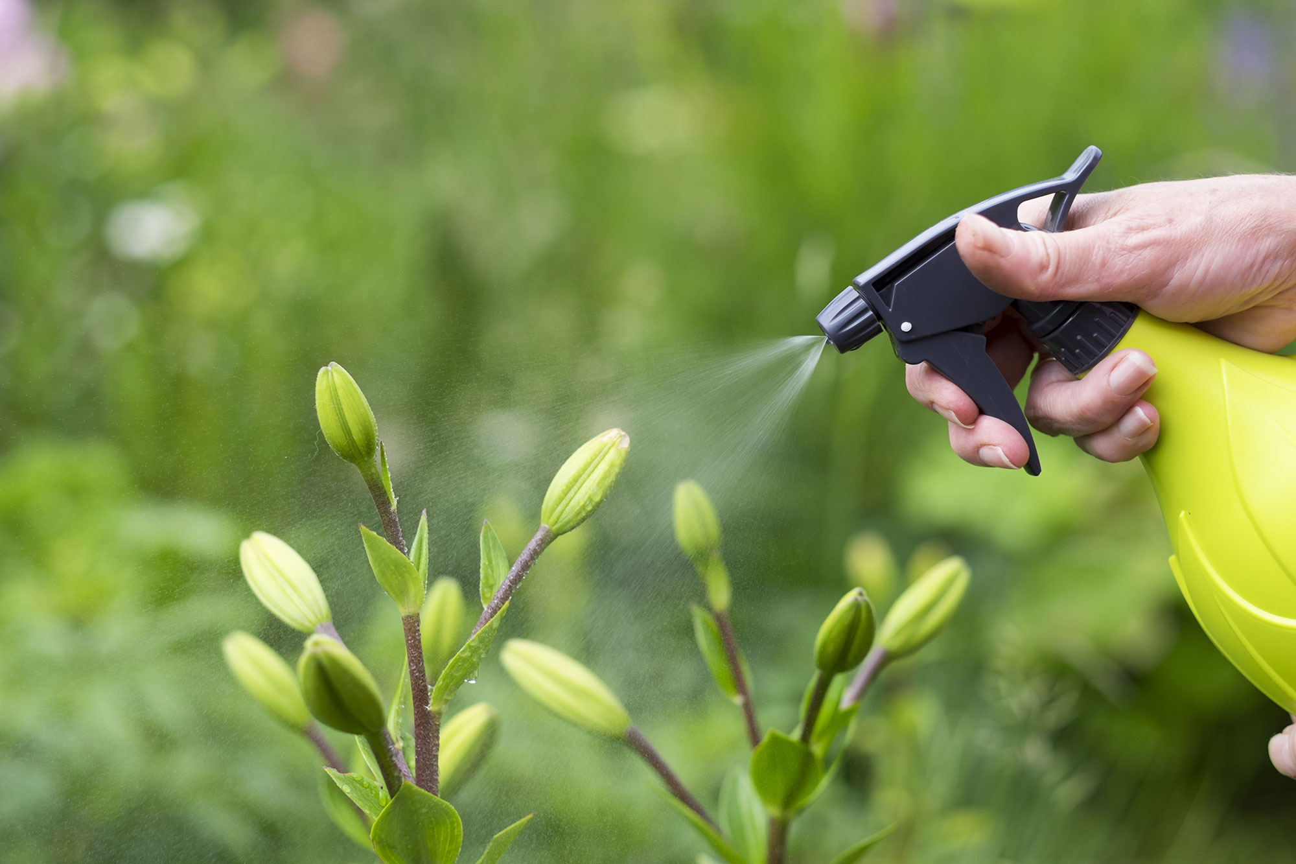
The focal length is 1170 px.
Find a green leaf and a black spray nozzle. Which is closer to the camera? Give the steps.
Green leaf: pixel (465, 663), depth: about 35.3 cm
Black spray nozzle: pixel (963, 305), depth: about 46.8 cm
Compare the depths: 35.3 < 46.8
Closer to the camera: green leaf
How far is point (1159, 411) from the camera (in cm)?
48.8
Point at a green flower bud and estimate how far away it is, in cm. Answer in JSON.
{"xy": [565, 686], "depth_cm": 39.5}
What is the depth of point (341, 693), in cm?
31.2
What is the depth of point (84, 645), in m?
0.65
